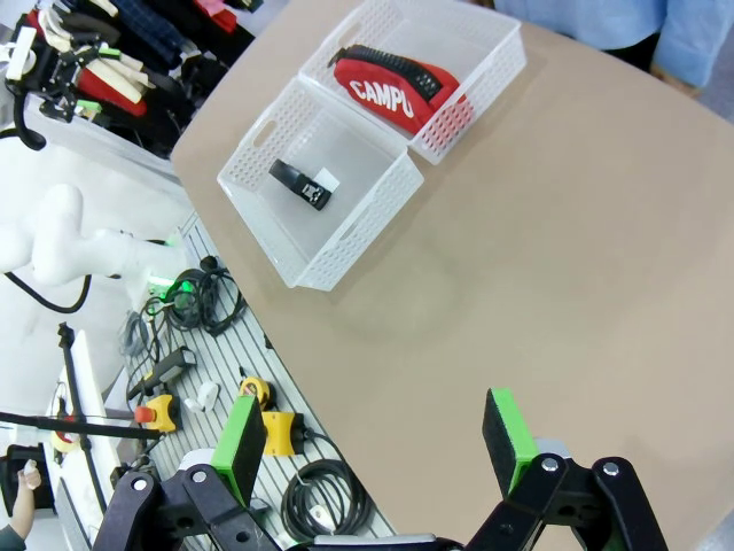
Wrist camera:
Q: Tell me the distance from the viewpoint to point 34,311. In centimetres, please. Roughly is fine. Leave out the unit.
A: 155
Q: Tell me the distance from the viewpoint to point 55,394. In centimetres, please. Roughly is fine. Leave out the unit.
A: 116
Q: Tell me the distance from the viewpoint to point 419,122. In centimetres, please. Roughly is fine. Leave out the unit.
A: 48
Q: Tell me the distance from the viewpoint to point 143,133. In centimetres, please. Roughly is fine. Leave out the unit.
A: 213
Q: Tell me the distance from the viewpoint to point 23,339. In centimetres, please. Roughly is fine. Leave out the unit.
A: 154
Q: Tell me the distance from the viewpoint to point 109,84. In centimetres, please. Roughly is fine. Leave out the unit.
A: 152
